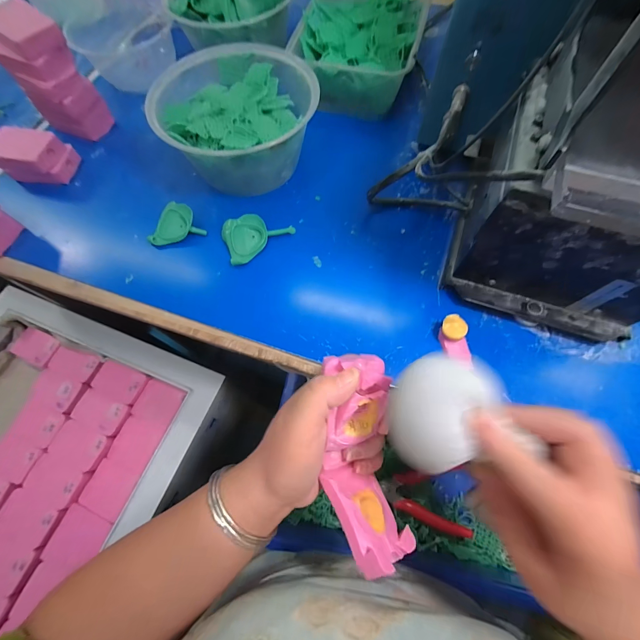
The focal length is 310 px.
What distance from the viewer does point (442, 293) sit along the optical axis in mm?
295

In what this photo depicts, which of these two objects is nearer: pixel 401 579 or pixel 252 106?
pixel 401 579

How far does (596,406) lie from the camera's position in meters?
0.250

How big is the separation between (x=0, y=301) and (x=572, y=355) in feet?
2.524

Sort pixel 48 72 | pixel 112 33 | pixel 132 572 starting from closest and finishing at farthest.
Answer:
pixel 132 572 → pixel 48 72 → pixel 112 33

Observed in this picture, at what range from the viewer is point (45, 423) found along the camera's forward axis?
1.382ft

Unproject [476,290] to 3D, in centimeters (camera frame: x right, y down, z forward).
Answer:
(14.2, -2.7, 27.9)

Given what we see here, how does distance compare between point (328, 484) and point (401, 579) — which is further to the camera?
point (401, 579)

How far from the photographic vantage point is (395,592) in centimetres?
24.1

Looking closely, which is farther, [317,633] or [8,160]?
[8,160]

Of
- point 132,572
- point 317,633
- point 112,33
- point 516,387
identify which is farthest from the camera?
point 112,33

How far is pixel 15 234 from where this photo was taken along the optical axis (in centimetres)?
33.2

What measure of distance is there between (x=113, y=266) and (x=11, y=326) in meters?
0.312

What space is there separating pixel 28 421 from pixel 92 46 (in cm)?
55.5

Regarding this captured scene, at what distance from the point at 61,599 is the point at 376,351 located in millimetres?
286

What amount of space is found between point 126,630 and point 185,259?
289mm

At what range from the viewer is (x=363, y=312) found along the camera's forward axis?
11.53 inches

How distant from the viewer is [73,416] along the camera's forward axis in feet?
1.402

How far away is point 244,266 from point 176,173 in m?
0.170

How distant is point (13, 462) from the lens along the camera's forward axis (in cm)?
40.1

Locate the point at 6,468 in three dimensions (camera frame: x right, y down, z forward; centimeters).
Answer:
(-40.8, 19.4, 39.8)

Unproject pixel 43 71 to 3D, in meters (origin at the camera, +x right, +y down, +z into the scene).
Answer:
(-0.281, -0.254, 0.311)

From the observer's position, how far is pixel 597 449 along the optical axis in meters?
0.154
